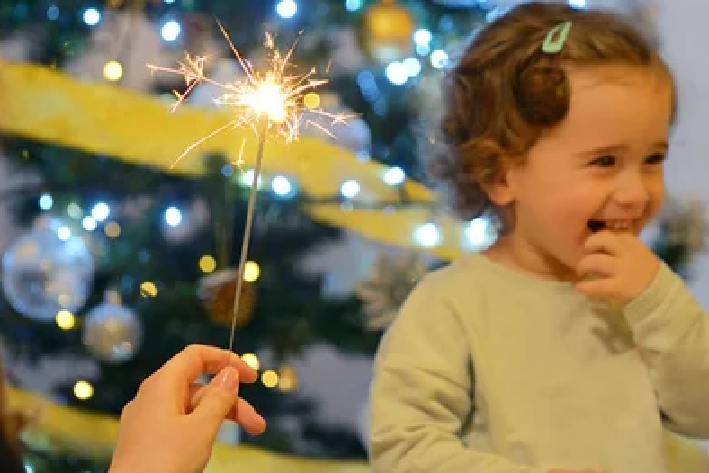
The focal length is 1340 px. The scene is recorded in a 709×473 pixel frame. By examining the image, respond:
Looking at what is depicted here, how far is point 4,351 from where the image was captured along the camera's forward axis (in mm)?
2240

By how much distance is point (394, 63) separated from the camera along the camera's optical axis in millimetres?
2178

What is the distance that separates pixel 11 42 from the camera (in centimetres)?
242

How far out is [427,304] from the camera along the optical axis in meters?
1.51

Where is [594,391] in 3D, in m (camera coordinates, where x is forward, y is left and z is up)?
(1.47, -0.26, -0.17)

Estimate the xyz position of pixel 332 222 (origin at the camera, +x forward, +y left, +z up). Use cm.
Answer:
(215, 4, 2)

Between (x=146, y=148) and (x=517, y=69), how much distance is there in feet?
2.49

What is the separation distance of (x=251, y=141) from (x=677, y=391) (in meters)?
0.91

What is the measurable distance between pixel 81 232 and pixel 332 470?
0.56m

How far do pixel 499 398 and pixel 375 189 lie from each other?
28.8 inches

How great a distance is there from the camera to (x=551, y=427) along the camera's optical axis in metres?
1.44

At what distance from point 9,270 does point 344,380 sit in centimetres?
102

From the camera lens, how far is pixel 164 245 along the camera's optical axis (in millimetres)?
2260

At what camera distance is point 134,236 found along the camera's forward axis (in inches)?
86.1

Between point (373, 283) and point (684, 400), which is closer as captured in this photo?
point (684, 400)

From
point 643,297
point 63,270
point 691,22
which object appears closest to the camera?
point 643,297

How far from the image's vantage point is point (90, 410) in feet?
7.20

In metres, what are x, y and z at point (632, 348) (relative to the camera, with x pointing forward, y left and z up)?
(1.50, -0.31, -0.12)

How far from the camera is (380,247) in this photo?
2276 millimetres

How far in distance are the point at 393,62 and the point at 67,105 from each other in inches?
20.8

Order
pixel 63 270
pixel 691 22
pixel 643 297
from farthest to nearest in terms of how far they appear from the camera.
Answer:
pixel 691 22
pixel 63 270
pixel 643 297

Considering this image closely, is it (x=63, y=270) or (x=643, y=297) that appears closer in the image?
(x=643, y=297)
